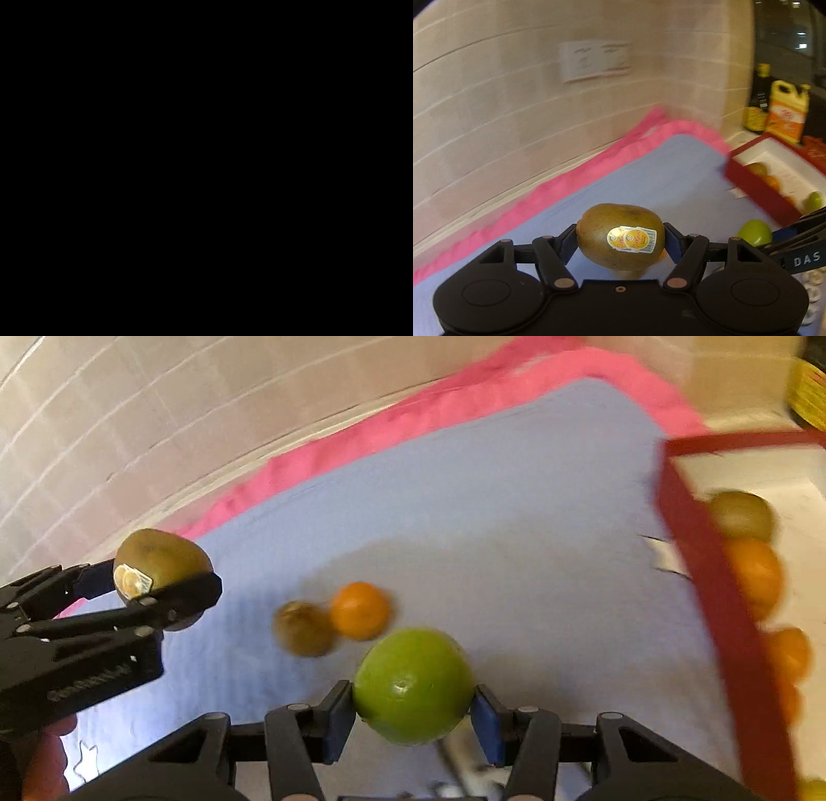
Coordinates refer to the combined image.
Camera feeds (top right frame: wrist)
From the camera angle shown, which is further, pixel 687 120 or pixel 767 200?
pixel 687 120

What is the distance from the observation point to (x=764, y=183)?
0.295 m

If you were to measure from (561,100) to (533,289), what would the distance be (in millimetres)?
373

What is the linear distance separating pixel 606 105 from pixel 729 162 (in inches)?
12.23

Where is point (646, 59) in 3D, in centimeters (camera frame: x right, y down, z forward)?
(6.9, -32.1, 44.0)

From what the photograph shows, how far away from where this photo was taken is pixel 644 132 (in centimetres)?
53.4

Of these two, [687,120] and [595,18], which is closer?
[595,18]

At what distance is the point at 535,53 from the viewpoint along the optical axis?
270 mm

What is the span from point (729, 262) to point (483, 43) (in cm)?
40.3

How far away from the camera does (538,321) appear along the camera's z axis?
40 millimetres

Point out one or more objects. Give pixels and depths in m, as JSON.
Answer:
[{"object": "dark bottle", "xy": [759, 103], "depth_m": 0.517}, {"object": "socket plate", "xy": [594, 62], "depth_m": 0.353}, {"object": "tiled wall", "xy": [490, 103], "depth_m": 0.262}, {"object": "red box", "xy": [759, 191], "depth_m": 0.313}, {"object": "blue cloth", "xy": [645, 186], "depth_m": 0.396}, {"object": "pink cloth", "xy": [568, 181], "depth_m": 0.408}]

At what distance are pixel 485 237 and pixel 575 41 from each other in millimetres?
421

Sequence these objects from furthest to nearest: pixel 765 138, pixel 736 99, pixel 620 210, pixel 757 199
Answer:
pixel 736 99, pixel 765 138, pixel 757 199, pixel 620 210

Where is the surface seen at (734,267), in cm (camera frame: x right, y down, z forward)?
(4.6, 3.5, 6.2)

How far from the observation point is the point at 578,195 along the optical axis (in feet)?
1.252

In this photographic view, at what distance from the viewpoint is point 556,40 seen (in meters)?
0.282

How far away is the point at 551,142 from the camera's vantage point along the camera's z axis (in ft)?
1.264

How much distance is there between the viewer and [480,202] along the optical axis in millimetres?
320
